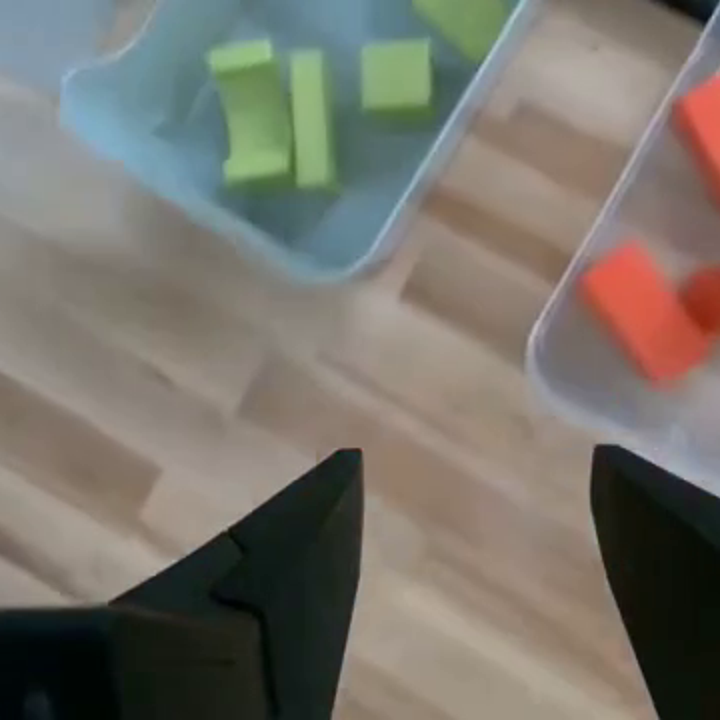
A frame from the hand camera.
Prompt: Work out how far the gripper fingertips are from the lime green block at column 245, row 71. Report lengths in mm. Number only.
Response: 252

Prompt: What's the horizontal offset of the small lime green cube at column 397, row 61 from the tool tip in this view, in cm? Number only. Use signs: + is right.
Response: -2.3

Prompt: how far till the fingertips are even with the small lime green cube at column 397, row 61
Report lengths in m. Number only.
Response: 0.219

